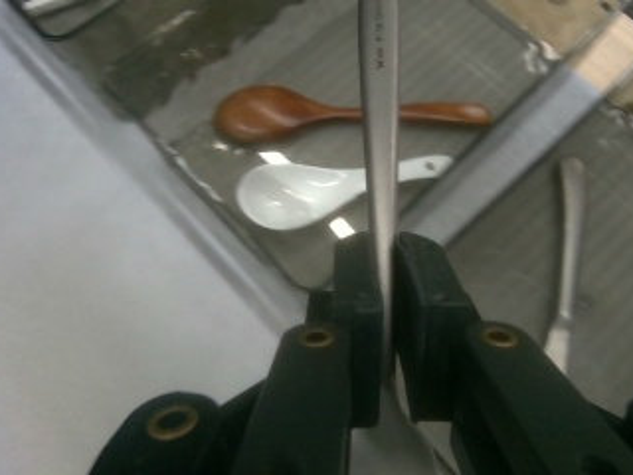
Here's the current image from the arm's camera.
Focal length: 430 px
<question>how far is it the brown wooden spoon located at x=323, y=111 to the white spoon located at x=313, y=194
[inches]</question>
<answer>I get 2.4 inches.</answer>
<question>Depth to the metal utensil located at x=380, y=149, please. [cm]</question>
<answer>It's roughly 9.0 centimeters from the lens.</answer>
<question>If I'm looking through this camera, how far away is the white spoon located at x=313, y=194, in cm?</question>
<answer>Around 25.7 centimeters.</answer>
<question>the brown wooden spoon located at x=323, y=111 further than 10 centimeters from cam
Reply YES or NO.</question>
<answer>YES.</answer>
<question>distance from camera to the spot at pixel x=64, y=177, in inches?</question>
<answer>Its depth is about 11.3 inches.</answer>
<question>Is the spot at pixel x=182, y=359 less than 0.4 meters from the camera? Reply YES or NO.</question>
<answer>YES.</answer>
